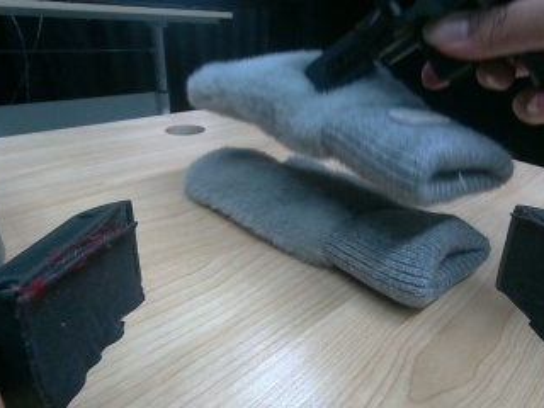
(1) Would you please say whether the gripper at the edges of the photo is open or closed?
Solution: The gripper is open, with its two jaws wide apart.
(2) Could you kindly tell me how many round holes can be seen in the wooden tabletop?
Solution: There is one round hole in the tabletop.
(3) If you measured from the camera, how much farther would point x=204, y=118 be than point x=276, y=192? [inches]
Solution: 10.6 inches
(4) Please tell me the depth of point x=209, y=70 as seen from the camera. [inches]
Solution: 10.4 inches
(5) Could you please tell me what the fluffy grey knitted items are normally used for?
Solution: Keeping hands warm
